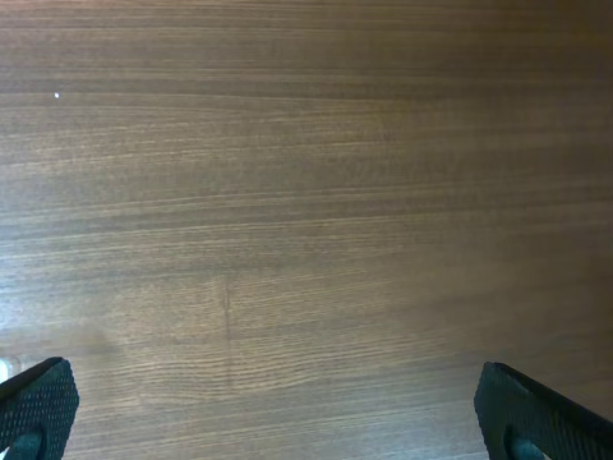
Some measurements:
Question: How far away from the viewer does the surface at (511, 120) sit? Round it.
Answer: 45 centimeters

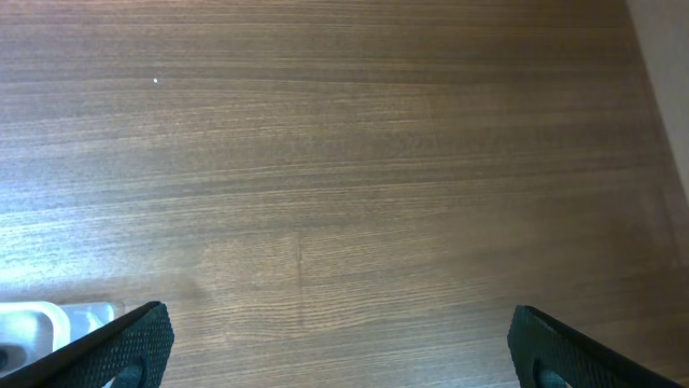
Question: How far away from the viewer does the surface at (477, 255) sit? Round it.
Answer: 39 centimeters

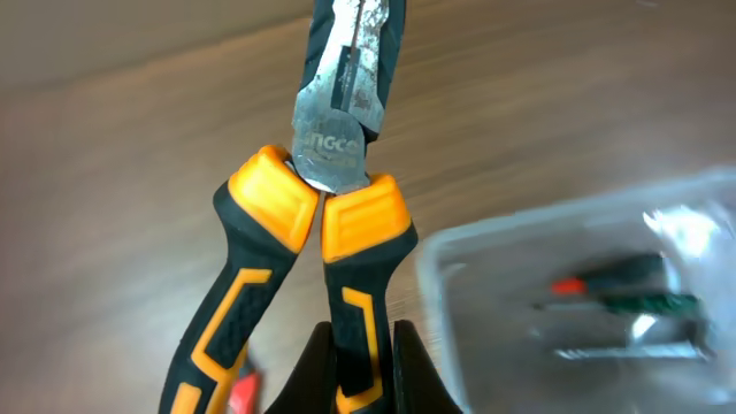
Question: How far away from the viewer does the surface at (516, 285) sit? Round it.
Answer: 33 centimeters

